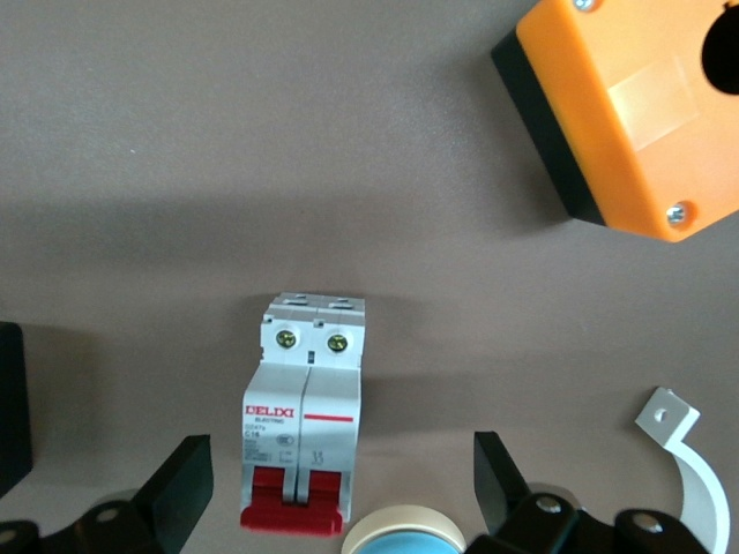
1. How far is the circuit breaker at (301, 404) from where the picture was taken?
about 137 mm
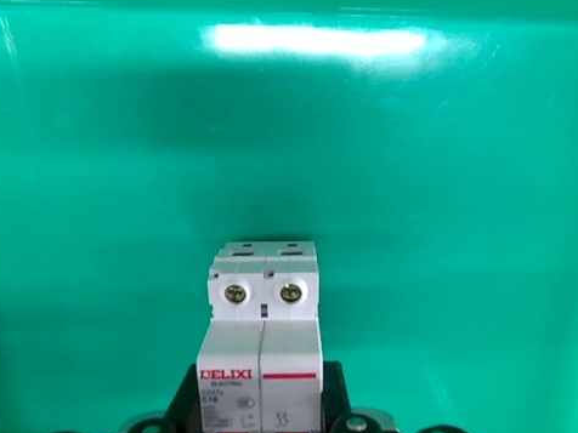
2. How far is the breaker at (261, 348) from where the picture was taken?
about 139 mm
